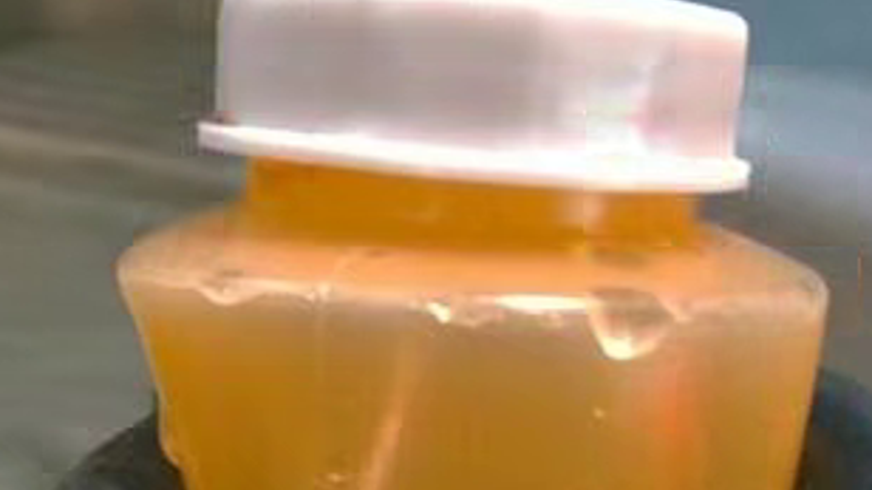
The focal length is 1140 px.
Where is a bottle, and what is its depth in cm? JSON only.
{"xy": [482, 397], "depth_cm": 6.0}
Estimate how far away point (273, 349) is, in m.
0.06
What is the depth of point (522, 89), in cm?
6.4
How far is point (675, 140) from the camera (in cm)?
6.7
